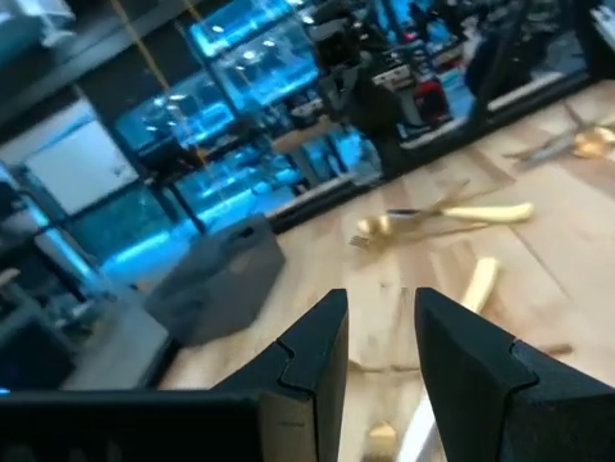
[INFO] the point at (92, 117) depth (from camera): 3.93 metres
[INFO] estimated depth of the point at (241, 40): 3.69 metres
[INFO] the point at (191, 113) camera range: 3.89 metres
[INFO] Euclidean the point at (181, 161)–the point at (241, 40): 1.22 metres
[INFO] the point at (8, 54) distance from viewpoint: 3.78 metres
[INFO] the point at (251, 46) distance to camera: 3.71 metres
